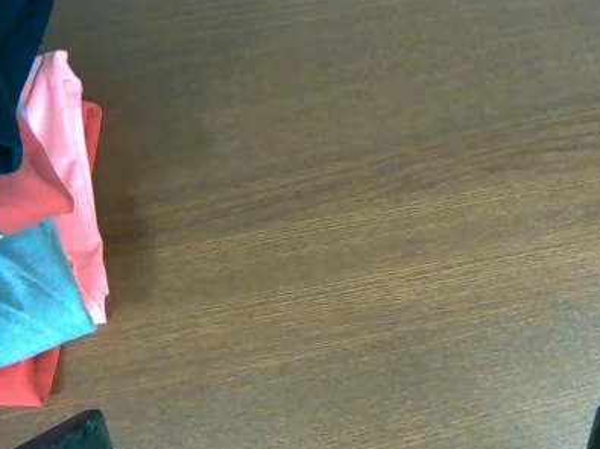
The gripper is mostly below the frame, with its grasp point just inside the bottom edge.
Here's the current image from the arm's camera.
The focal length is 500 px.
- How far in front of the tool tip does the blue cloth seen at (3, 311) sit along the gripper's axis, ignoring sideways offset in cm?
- The fingertips would come level with the blue cloth seen at (3, 311) after a forward move of 16.1 cm.
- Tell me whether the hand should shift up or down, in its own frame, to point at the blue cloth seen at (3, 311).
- For pointing at the blue cloth seen at (3, 311), the required vertical shift in the gripper's frame is down.
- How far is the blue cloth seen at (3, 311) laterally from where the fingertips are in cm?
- For the fingers to line up with the blue cloth seen at (3, 311), the hand should shift 19.5 cm to the left.
